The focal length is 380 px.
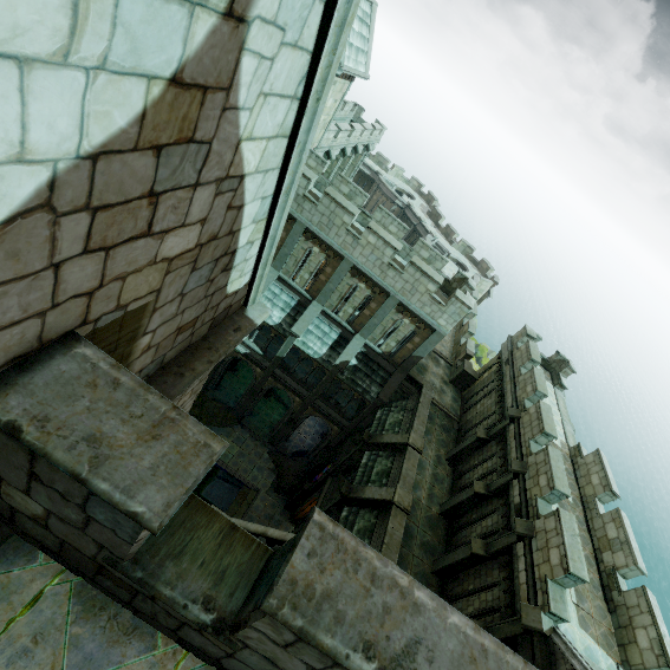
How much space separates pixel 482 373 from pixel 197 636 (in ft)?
80.9

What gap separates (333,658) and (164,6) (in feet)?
11.1

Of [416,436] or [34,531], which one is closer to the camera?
[34,531]

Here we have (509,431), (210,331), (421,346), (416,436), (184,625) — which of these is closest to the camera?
(184,625)

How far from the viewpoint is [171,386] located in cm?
463

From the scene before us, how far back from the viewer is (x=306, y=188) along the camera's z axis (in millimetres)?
19544

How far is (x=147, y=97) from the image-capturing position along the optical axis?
1883 millimetres

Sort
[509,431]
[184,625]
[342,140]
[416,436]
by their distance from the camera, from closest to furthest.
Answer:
[184,625]
[509,431]
[416,436]
[342,140]

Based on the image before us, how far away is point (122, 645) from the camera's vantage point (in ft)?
9.68

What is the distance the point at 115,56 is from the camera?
63.2 inches

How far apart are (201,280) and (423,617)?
138 inches

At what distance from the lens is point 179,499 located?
2295 mm

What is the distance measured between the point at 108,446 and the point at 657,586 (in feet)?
350

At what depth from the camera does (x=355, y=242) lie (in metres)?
19.9

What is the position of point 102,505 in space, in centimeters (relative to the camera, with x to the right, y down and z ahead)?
(-139, 102, 230)

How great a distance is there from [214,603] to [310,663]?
81cm

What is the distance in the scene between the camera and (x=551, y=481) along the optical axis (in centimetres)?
1318

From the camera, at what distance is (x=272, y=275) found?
73.1 ft

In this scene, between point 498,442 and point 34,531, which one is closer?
point 34,531

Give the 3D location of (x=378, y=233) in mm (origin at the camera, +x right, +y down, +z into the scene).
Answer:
(2263, -5130, 19241)

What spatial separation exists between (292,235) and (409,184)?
43364 millimetres

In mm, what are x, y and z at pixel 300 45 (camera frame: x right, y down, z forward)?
(-228, -1992, 2686)

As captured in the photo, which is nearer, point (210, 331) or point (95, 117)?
point (95, 117)
